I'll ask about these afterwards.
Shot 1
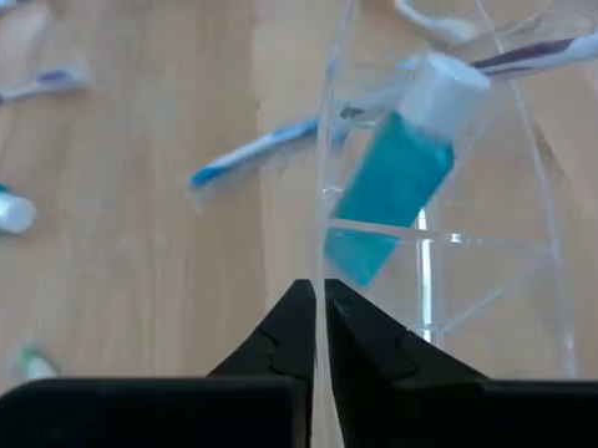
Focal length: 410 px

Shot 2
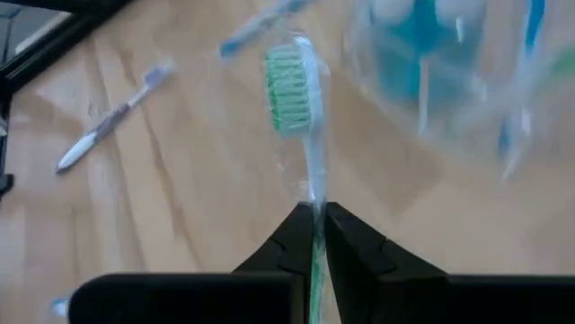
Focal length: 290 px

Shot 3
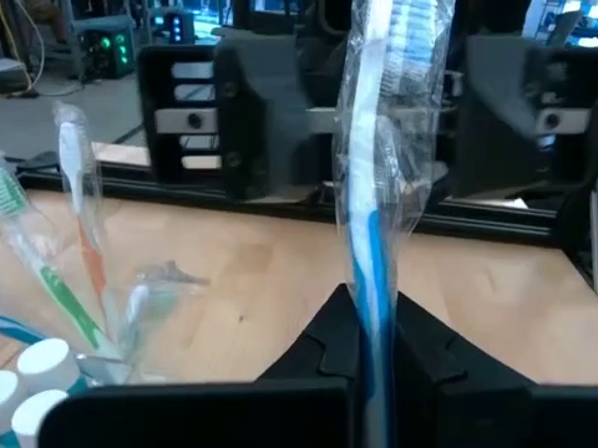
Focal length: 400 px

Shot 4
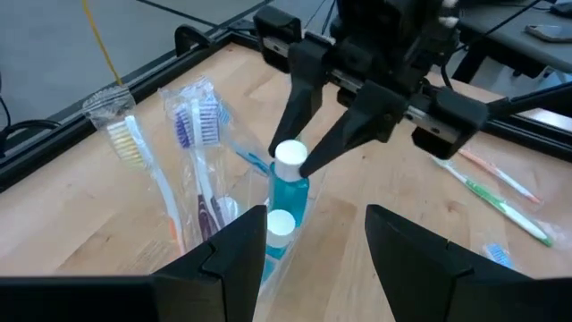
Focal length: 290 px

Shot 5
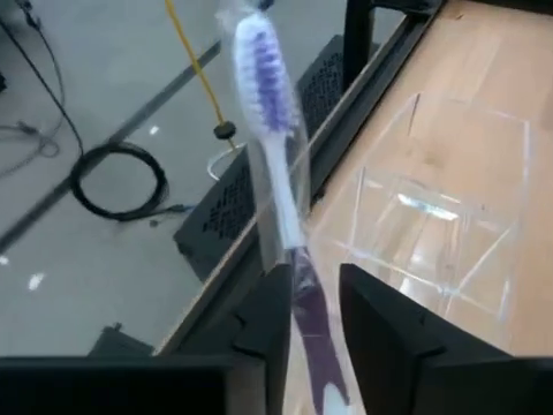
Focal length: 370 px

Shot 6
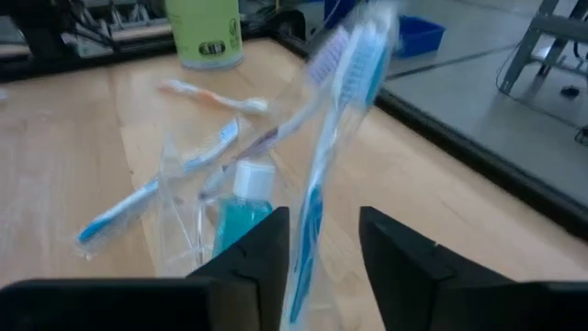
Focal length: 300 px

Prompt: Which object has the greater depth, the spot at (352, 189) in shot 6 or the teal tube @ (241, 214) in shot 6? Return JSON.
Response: {"estimate": "spot at (352, 189) in shot 6"}

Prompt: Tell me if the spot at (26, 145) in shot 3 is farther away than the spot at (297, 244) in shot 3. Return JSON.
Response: {"estimate": true}

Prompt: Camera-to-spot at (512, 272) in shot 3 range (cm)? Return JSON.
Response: {"estimate_cm": 45.7}

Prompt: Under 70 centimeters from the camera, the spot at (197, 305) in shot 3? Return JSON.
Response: {"estimate": true}

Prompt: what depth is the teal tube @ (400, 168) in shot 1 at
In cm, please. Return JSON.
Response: {"estimate_cm": 14.7}

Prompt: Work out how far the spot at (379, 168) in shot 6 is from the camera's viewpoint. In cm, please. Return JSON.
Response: {"estimate_cm": 30.3}

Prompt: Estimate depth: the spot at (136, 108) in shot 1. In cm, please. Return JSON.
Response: {"estimate_cm": 30.5}

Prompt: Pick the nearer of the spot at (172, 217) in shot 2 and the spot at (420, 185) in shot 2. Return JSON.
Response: {"estimate": "spot at (420, 185) in shot 2"}

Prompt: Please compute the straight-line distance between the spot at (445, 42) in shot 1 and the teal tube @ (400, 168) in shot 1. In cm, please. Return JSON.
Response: {"estimate_cm": 22.7}

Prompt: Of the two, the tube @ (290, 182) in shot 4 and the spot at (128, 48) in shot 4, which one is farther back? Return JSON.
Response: {"estimate": "spot at (128, 48) in shot 4"}

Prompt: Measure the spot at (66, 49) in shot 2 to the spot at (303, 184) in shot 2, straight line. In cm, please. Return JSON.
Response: {"estimate_cm": 53.8}

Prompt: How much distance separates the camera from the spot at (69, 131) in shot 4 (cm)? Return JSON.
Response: {"estimate_cm": 34.4}

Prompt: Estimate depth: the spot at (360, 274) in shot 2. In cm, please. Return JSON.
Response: {"estimate_cm": 6.5}

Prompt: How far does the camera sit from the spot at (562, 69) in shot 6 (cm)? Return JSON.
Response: {"estimate_cm": 215.1}

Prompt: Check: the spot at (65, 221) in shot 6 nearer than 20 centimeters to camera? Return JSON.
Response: {"estimate": false}

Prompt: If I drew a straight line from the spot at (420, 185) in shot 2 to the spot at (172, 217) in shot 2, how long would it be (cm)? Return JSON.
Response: {"estimate_cm": 20.8}

